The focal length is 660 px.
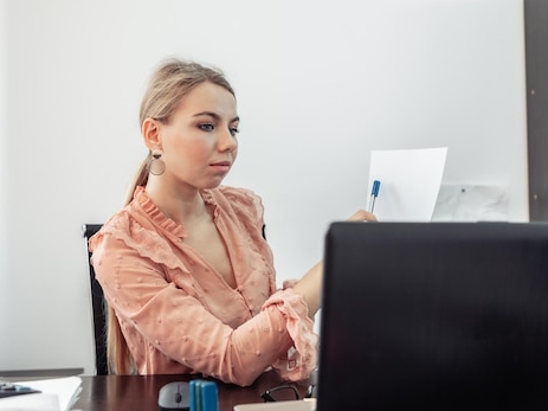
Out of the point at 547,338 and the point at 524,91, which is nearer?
the point at 547,338

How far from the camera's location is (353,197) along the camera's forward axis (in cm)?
256

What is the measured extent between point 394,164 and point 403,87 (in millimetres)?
507

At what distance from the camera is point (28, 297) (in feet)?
7.81

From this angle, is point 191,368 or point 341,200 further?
point 341,200

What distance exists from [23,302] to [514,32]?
85.3 inches

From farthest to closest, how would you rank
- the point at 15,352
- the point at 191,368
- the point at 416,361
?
the point at 15,352
the point at 191,368
the point at 416,361

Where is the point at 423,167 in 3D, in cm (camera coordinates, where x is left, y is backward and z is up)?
(-46, -206, 12)

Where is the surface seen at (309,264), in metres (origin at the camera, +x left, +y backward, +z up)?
(-0.14, -2.55, -0.23)

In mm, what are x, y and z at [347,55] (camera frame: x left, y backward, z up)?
(-286, -2588, 588)

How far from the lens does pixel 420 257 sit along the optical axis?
0.58 metres

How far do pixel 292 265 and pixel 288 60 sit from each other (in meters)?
0.79

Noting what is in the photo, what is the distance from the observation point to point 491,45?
105 inches

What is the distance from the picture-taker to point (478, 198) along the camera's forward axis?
2.63 meters

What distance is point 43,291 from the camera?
2.39 m

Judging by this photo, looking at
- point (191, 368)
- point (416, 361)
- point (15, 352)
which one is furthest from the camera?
point (15, 352)

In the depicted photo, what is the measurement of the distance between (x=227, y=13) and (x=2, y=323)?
1.42m

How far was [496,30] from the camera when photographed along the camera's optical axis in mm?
2652

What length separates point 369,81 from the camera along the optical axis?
260 cm

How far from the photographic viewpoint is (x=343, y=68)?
8.48ft

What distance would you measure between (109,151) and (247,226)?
0.98 metres

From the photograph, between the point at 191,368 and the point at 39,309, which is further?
the point at 39,309

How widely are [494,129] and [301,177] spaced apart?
80cm
